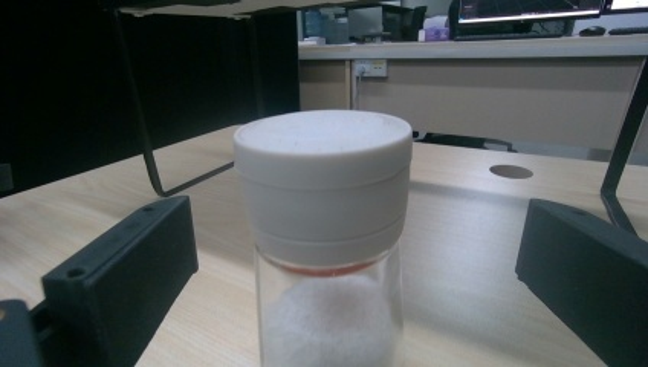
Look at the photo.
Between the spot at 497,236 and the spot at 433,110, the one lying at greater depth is the spot at 433,110.
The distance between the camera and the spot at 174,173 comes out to 0.44 meters.
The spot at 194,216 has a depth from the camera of 0.33 meters.
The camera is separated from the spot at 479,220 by 0.30 meters.
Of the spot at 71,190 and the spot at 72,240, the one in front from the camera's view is the spot at 72,240.
